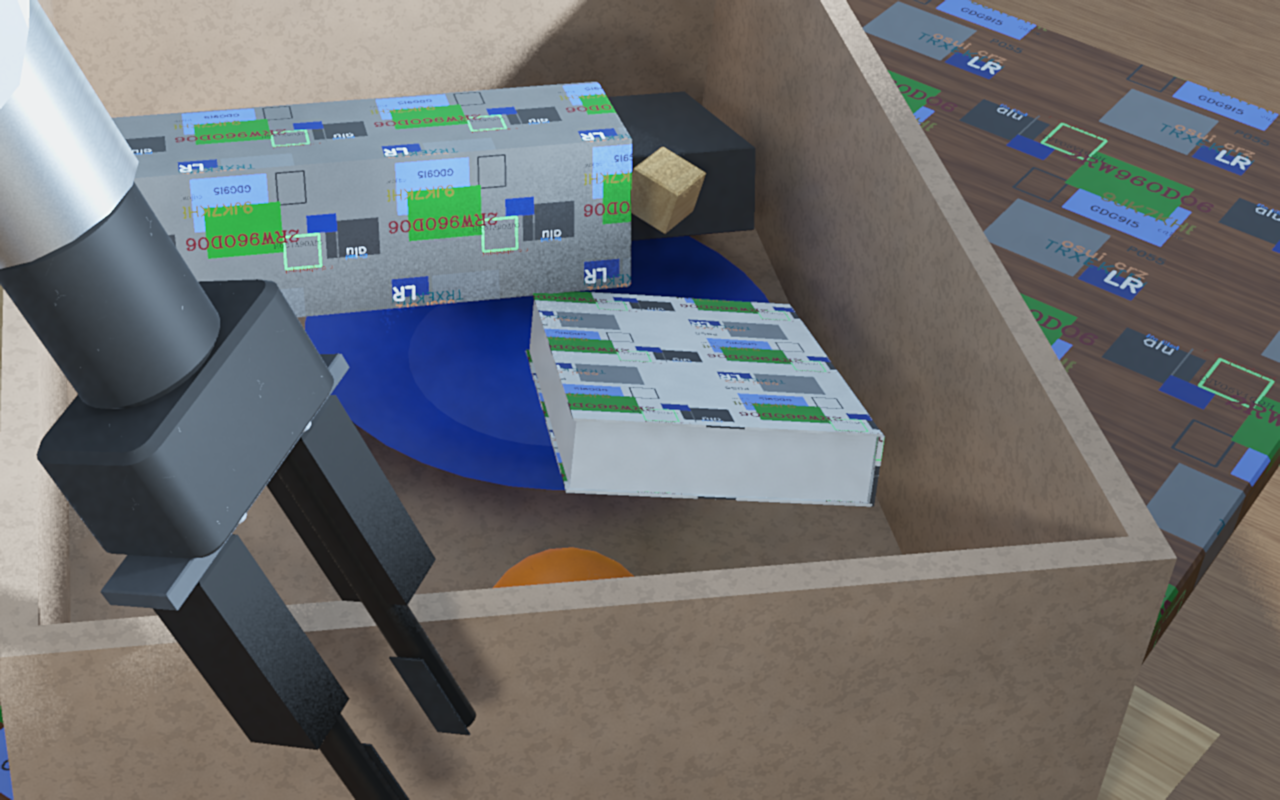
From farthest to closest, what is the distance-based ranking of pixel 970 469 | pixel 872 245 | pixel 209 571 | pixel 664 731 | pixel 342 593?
pixel 872 245 > pixel 970 469 > pixel 664 731 > pixel 342 593 > pixel 209 571

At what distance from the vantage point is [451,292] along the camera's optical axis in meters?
0.931

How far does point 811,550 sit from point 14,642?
1.386 ft

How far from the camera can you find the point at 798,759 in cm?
77.9

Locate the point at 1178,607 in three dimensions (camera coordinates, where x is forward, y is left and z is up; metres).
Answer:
(1.022, -0.257, -0.099)

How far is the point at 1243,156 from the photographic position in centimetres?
132.0

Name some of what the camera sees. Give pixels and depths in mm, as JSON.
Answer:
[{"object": "block", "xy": [664, 189], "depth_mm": 1045}, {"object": "box", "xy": [397, 195], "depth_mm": 903}]

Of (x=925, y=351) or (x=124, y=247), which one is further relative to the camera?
(x=925, y=351)

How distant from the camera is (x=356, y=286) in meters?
0.919

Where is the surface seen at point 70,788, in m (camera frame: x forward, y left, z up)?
(0.709, 0.188, -0.128)

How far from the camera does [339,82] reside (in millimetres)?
1234

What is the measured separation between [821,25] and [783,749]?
42.8 cm

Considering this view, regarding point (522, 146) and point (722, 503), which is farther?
point (722, 503)

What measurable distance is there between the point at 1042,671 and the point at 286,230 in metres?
0.361

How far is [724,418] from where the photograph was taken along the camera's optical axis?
2.633 feet

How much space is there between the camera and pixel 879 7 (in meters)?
1.432

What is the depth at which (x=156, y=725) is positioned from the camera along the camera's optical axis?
69.9cm

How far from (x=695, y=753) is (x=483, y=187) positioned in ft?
0.901
